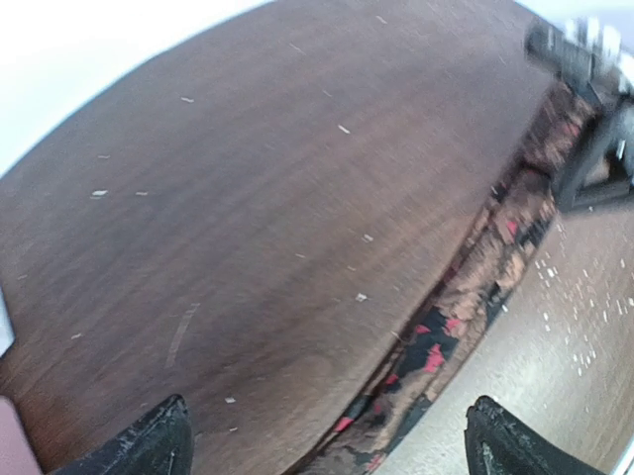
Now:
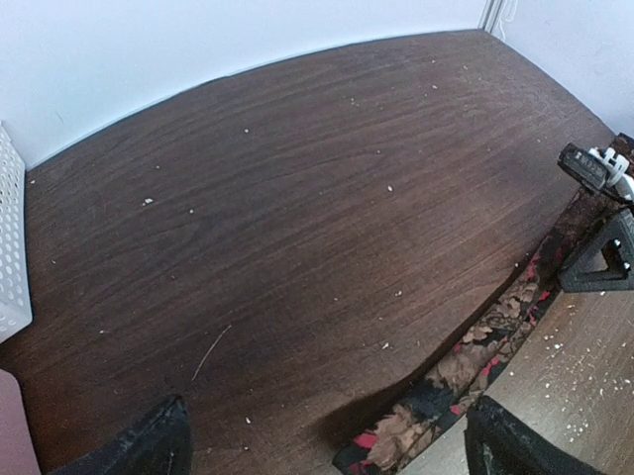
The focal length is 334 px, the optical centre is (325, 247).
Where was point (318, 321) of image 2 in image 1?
[285, 282]
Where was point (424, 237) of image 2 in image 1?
[388, 175]
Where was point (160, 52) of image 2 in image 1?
[91, 42]
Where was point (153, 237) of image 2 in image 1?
[109, 229]
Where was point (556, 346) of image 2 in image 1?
[550, 274]
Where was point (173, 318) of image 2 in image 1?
[140, 307]
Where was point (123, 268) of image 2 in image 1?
[86, 267]
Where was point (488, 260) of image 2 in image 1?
[463, 189]
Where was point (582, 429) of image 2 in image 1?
[590, 360]
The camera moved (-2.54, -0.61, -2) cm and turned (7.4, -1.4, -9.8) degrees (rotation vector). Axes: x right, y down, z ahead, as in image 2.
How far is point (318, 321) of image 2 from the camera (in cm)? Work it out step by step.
Match in image 1: (285, 282)
Lens distortion: small
With the camera's turn undone = (285, 282) rotated by (-7.4, 1.4, 9.8) degrees = (283, 319)
Disparity in x = 283 − 318 = -35 px
Pixels from centre = 283 − 325 = -42 px
Depth = (focal length × move right − pixels from centre × move ahead) ÷ disparity = (334 × (-2.54) − (-42) × (-2)) ÷ (-35) = (-848.36 − 84) ÷ (-35) = -932.36 ÷ (-35) = 26.6 cm
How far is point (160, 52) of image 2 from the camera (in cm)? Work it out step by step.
Match in image 1: (91, 42)
Lens distortion: too large to triangulate
Depth by eye ≈ 36.4 cm
